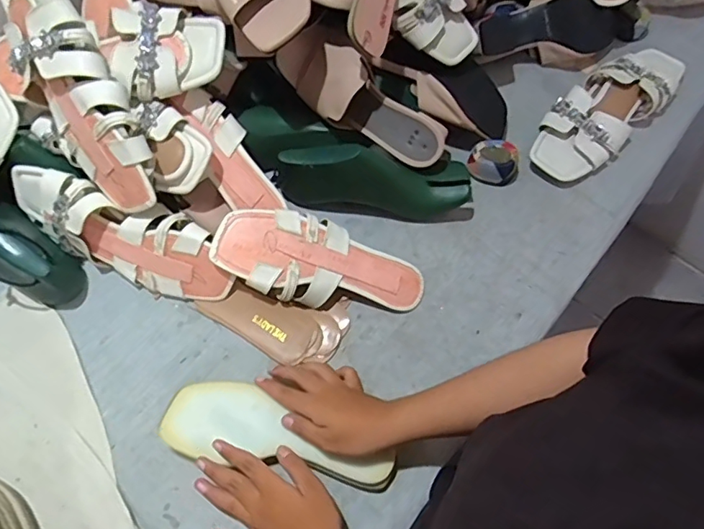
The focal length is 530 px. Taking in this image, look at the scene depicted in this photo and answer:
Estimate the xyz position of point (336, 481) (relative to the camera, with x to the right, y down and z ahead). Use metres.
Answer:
(-0.016, 0.222, 0.542)

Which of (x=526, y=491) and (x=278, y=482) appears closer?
(x=526, y=491)

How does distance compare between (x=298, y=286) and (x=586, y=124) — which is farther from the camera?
(x=586, y=124)

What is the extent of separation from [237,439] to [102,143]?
330 mm

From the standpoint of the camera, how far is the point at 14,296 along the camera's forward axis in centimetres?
61.4

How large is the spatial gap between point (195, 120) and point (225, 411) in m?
0.319

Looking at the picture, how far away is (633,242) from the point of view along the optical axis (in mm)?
1388

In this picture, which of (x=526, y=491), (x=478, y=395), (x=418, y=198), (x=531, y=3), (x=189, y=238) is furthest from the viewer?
(x=531, y=3)

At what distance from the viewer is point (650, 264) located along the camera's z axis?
1.391 metres

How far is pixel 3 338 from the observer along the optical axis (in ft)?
1.928

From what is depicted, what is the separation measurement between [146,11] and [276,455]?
0.475 metres

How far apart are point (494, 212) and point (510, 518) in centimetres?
47.2

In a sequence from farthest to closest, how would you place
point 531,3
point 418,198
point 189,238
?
point 531,3, point 418,198, point 189,238

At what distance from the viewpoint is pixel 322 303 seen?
1.990 feet

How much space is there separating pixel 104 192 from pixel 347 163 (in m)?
0.269

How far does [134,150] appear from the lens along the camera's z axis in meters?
0.535

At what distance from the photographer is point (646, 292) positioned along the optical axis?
1.365m

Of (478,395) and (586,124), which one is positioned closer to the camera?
(478,395)

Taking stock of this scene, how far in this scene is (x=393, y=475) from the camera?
535 millimetres

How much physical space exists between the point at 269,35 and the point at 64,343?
0.406 meters

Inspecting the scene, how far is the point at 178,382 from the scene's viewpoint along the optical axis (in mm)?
589

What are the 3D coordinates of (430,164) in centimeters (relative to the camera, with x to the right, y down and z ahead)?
(9.3, -11.9, 63.0)

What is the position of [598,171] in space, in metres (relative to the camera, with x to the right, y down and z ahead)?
(0.326, -0.122, 0.696)
